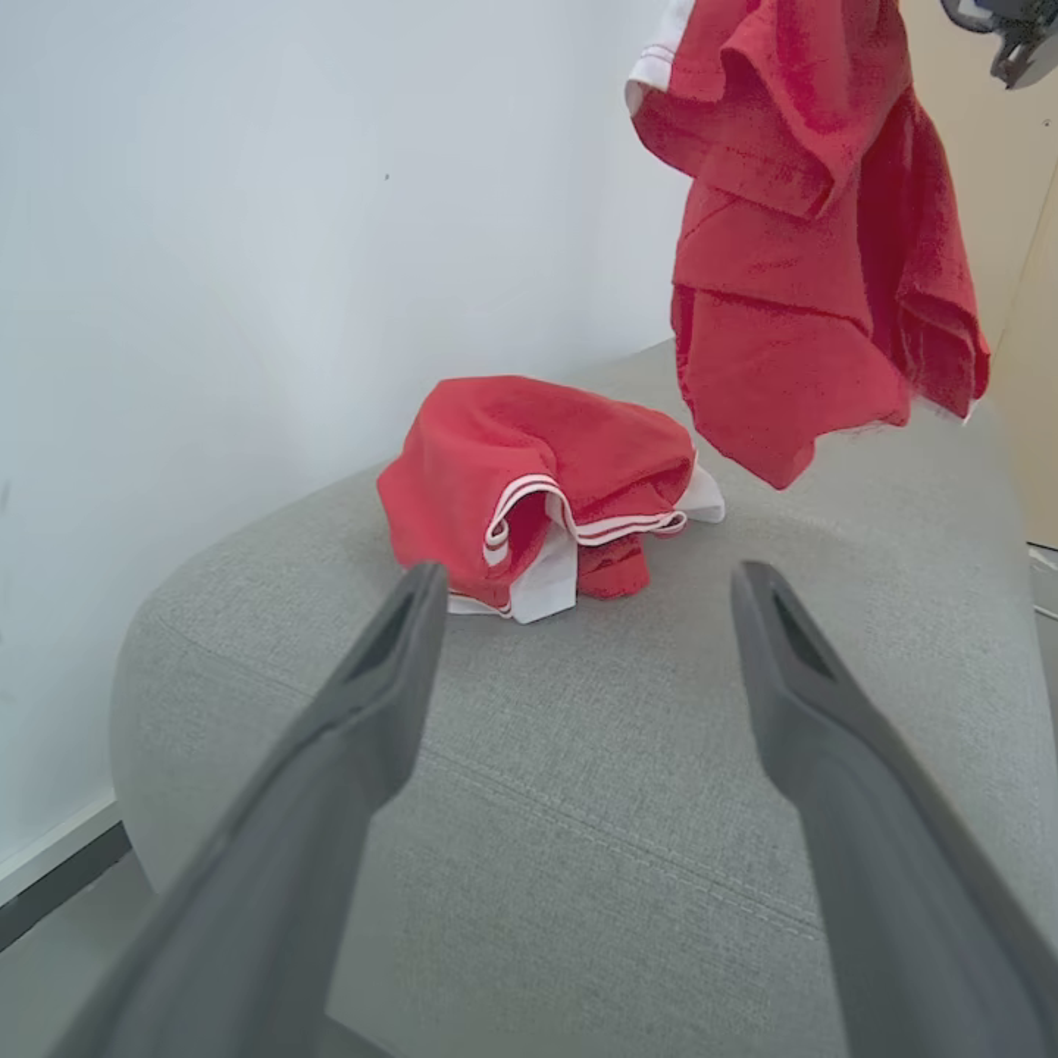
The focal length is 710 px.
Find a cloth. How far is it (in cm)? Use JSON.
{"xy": [540, 472], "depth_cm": 35.0}
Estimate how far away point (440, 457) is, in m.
0.382
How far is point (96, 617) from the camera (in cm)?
53.8
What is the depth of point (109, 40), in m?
0.431
